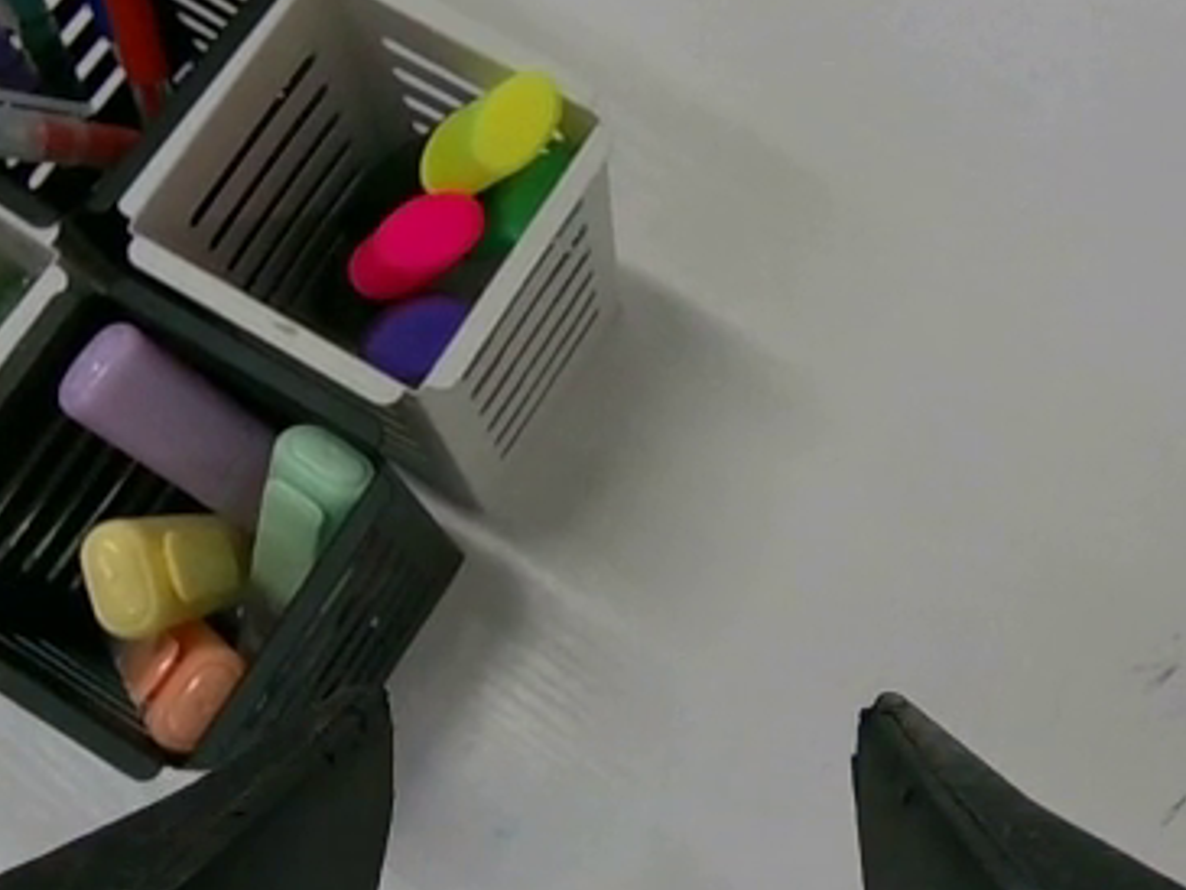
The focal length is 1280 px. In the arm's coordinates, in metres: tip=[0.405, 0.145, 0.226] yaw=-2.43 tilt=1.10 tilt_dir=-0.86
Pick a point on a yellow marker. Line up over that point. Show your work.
Yellow marker: at (160, 573)
Going straight down, the gripper lands at: (651, 798)
Error right in the picture: about -0.094 m
Error up in the picture: about 0.038 m
Picture right, in the arm's axes = (cos(yaw), sin(yaw)) = (cos(-2.43), sin(-2.43)) = (-0.757, -0.653)
Picture up, in the arm's axes = (-sin(yaw), cos(yaw)) = (0.653, -0.757)
Move = error right * picture right + error up * picture up = -0.094 * (-0.757, -0.653) + 0.038 * (0.653, -0.757) = (0.096, 0.033) m
Goal = tip + move = (0.405, 0.145) + (0.096, 0.033) = (0.501, 0.178) m
Distance to move = sqrt(0.096^2 + 0.033^2) = 0.102 m
Lined up before moving (within 0.02 m)? 0.102 >= 0.02, so no
